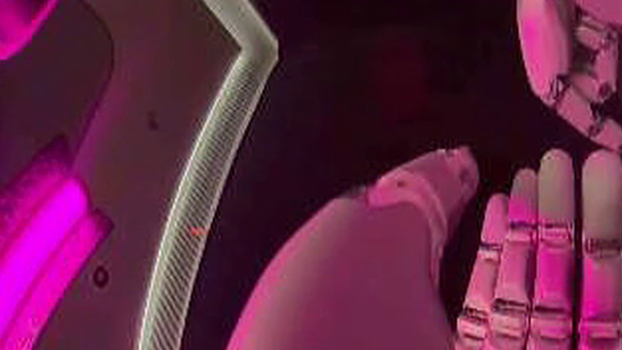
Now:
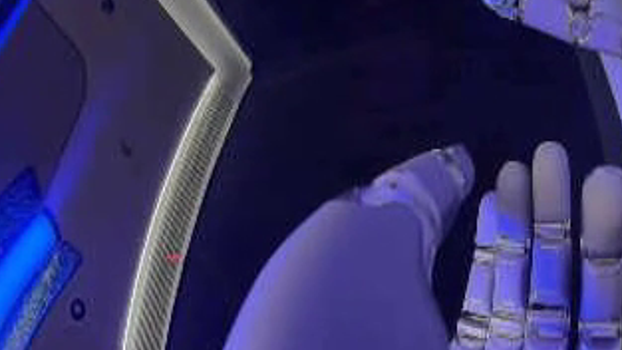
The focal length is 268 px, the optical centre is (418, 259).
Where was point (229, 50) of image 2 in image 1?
[256, 30]
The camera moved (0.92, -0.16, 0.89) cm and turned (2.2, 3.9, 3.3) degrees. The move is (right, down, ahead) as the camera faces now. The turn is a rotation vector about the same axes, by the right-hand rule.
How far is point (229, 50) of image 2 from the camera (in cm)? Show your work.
Same point in image 1: (256, 30)
Lens distortion: too large to triangulate
Depth ~ 144.5 cm
